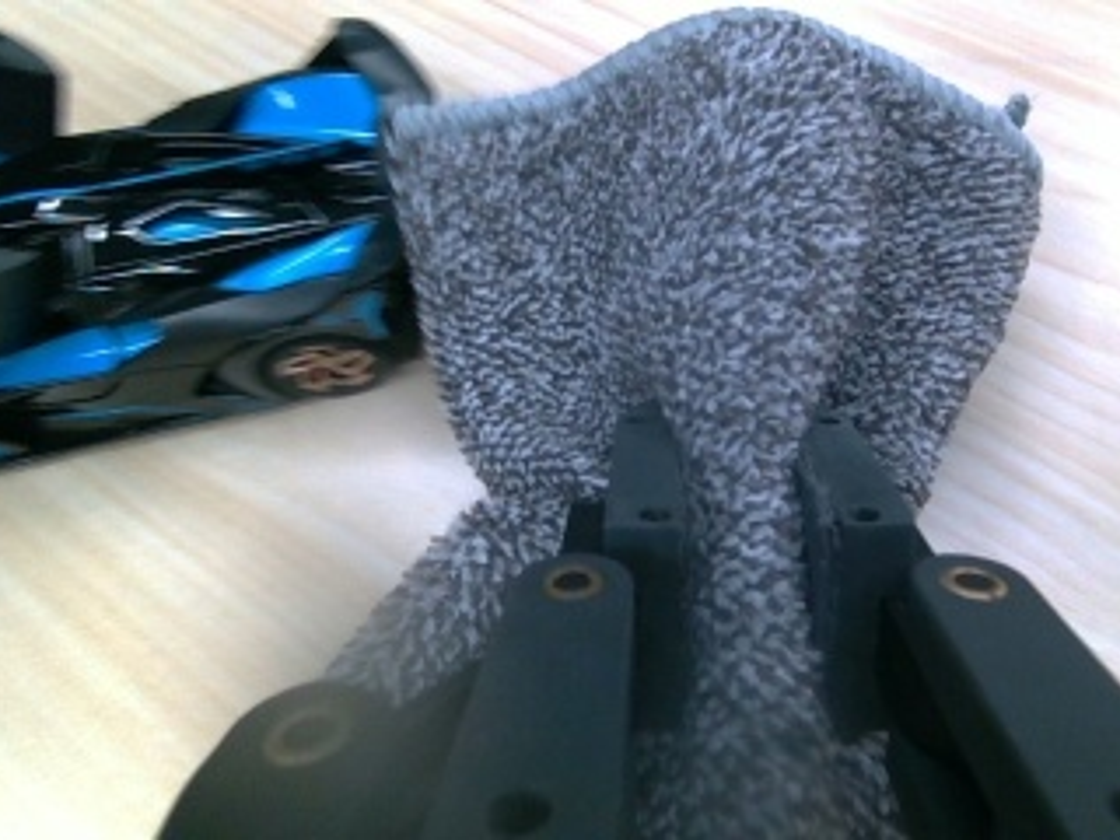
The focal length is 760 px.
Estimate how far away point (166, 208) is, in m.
0.138
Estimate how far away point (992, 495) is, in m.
0.139
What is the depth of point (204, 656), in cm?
13.5
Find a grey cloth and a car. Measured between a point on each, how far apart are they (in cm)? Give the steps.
Grey cloth: at (719, 229), depth: about 9.3 cm
Car: at (162, 274), depth: about 13.4 cm
Gap in the image plane: about 9.6 cm
Depth gap = 13.4 - 9.3 = 4.1 cm
Total distance = sqrt(gap in the image plane^2 + depth gap^2) = sqrt(9.6^2 + 4.1^2) = 10.4 cm
